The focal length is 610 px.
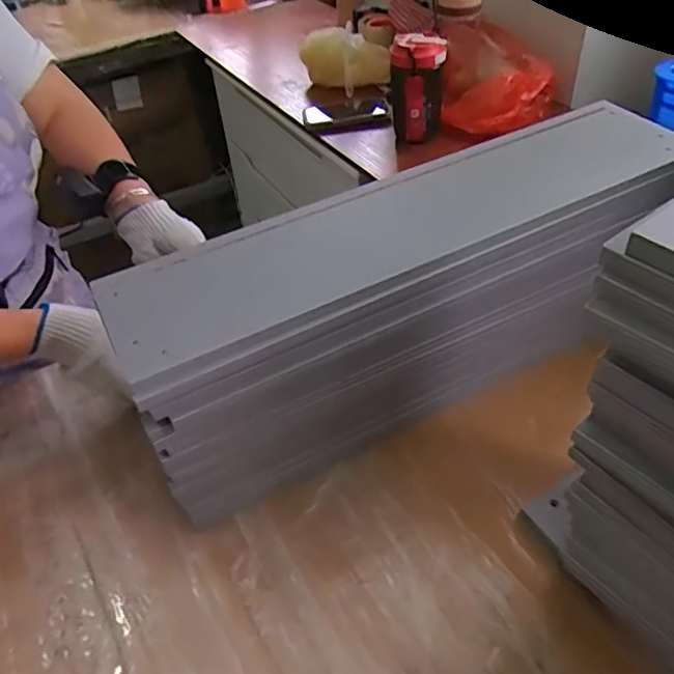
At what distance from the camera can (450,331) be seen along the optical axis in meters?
0.566

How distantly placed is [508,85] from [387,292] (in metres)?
0.650

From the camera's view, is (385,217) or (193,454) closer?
(193,454)

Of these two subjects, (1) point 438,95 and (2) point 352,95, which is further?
(2) point 352,95

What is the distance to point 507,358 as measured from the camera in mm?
637

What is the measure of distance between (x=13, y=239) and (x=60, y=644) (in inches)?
16.50

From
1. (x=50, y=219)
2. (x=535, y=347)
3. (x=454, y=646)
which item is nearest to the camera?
(x=454, y=646)

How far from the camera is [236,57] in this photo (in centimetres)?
149.6

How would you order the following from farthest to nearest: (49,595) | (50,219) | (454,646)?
(50,219), (49,595), (454,646)

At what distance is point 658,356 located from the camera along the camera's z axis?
0.320 meters

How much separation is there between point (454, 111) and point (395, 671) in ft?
2.689

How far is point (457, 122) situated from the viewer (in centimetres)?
98.0

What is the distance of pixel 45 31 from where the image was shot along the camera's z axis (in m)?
2.072

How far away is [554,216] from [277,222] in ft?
0.792

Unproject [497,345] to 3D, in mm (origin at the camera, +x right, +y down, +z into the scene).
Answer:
(162, 9, 615)

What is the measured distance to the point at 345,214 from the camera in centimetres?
56.0

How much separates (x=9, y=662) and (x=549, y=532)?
47.1 cm

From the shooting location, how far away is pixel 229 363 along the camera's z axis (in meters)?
0.446

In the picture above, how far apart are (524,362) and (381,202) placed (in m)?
0.234

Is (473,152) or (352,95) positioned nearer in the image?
(473,152)

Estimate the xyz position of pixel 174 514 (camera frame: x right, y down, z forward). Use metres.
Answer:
(-0.153, 0.168, 0.571)

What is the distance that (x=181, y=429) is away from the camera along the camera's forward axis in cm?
47.4

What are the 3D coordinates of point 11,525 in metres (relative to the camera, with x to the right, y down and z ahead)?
(-0.313, 0.181, 0.583)
